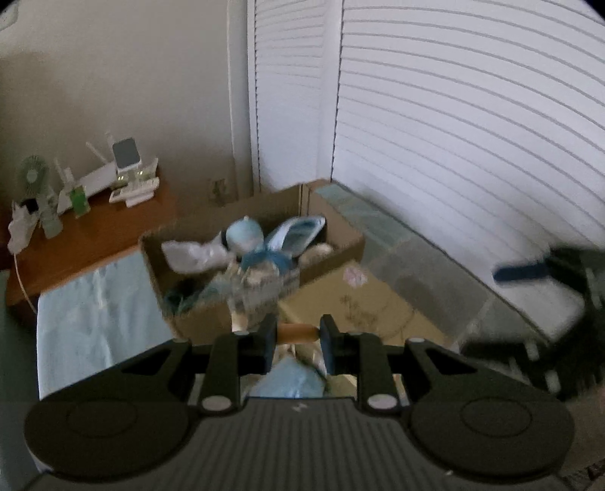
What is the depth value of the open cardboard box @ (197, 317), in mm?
225 mm

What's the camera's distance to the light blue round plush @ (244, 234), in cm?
32.6 cm

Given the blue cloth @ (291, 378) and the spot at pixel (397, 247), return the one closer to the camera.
the blue cloth @ (291, 378)

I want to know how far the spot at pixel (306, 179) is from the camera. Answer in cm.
71.8 cm

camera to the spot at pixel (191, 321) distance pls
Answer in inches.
8.8 in

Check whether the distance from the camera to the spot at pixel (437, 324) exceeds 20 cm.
yes

